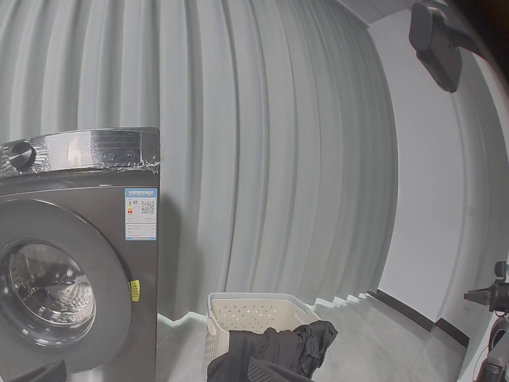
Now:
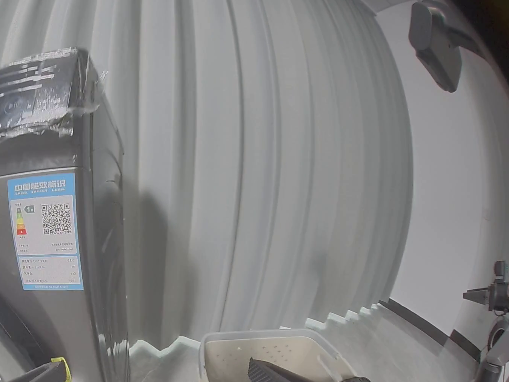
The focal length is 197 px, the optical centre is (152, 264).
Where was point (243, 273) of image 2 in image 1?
[240, 259]
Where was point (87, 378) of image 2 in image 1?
[148, 295]
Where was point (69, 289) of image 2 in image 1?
[149, 239]
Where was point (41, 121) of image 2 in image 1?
[145, 165]
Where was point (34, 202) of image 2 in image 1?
[138, 199]
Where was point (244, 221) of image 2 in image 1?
[240, 217]
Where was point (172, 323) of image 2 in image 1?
[184, 298]
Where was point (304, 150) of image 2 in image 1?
[288, 160]
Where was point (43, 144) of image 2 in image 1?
[144, 174]
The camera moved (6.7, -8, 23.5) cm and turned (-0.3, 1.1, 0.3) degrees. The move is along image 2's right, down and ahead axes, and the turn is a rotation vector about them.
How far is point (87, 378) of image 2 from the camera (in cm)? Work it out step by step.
In image 1: (148, 295)
Lens distortion: too large to triangulate
Depth by eye ≈ 23.1 cm
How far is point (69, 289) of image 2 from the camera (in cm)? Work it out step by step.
In image 1: (149, 239)
Lens distortion: small
With the camera's turn undone = (149, 239) rotated by (0.3, -1.1, -0.3) degrees = (145, 238)
Parallax in x = 145 − 69 = 76 px
Pixels from centre = 145 − 152 = -7 px
Depth = (focal length × move right − pixels from centre × move ahead) / parallax = (197 × 6.7 − (-7) × 23.5) / 76 = (1319.9 − (-164.5)) / 76 = 1484.4 / 76 = 19.5 cm
